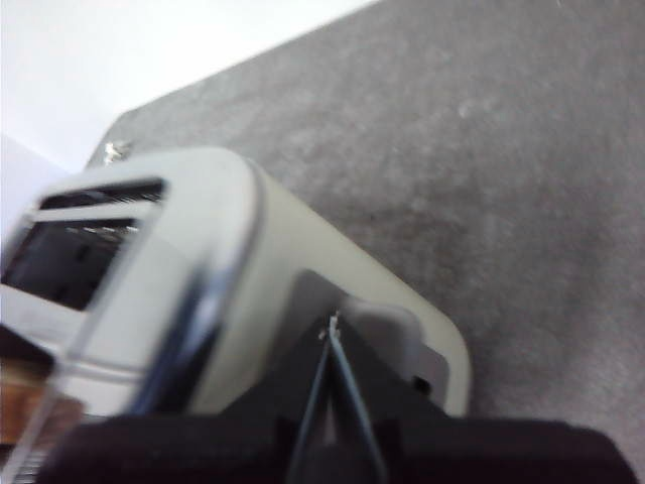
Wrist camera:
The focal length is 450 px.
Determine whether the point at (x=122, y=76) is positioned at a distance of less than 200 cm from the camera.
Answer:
yep
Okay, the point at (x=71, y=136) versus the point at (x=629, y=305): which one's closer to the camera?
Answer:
Pretty sure it's the point at (x=629, y=305).
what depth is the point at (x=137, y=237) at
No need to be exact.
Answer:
15 cm.
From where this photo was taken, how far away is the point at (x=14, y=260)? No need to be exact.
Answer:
Somewhere near 29 cm.
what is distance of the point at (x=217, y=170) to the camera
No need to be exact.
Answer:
It's roughly 15 cm from the lens.
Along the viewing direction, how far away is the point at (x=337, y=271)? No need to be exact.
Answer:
The camera is 16 cm from the point at (x=337, y=271).
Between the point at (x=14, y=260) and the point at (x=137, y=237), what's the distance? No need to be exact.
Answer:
My estimate is 19 cm.
